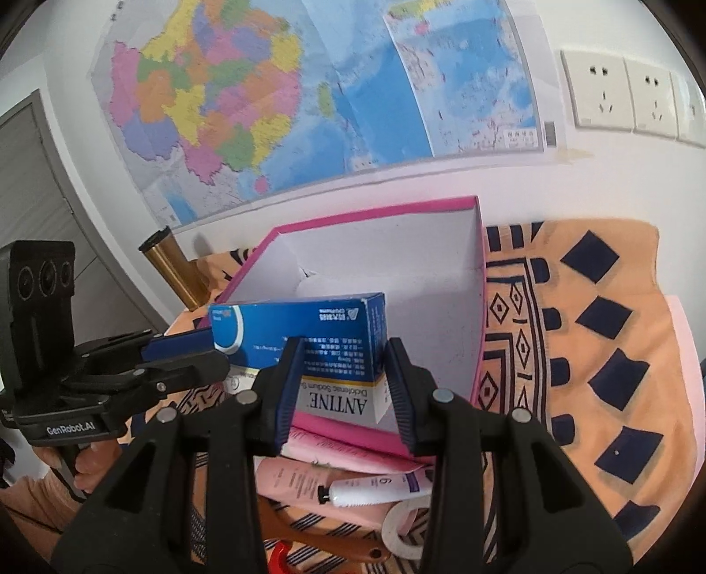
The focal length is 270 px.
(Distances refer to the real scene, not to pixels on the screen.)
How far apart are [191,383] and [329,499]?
0.470ft

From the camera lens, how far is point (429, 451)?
64 mm

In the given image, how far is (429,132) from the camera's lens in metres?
0.26

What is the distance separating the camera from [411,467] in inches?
6.35

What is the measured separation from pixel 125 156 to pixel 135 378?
0.79 m

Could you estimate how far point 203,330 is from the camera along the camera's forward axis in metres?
0.16

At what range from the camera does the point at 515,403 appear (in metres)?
0.18

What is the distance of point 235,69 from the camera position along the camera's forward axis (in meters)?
0.28

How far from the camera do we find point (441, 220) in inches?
11.33

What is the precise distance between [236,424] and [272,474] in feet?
0.63

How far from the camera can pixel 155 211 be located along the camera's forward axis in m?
0.64

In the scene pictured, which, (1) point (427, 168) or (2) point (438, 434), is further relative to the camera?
(1) point (427, 168)

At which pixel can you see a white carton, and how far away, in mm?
(340, 400), 118 mm

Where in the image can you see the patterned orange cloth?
[596,353]

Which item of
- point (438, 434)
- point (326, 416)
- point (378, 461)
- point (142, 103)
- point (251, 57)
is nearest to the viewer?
point (438, 434)

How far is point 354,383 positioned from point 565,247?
0.962 feet

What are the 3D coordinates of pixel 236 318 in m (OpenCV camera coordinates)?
(-0.060, 0.023, 0.145)

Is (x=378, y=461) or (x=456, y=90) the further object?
(x=456, y=90)

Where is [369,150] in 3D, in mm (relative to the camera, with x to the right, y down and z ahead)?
(34, -155, 307)
